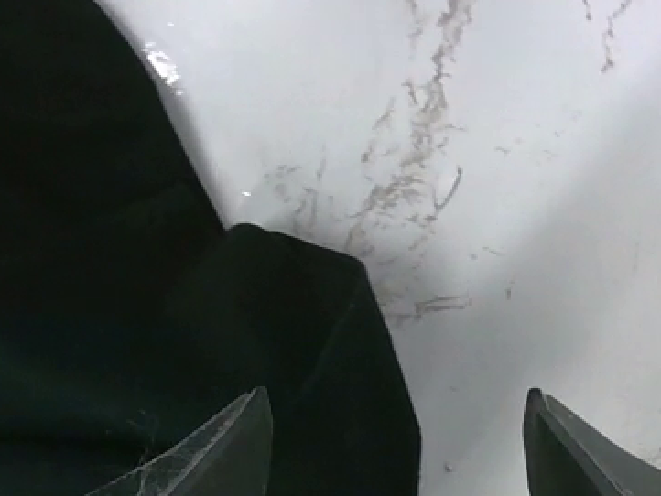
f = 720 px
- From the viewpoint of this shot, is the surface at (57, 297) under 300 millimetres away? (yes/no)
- Yes.
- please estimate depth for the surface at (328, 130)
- 232 millimetres.
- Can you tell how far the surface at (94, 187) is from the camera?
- 222 millimetres.
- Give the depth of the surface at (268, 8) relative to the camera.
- 229 millimetres.
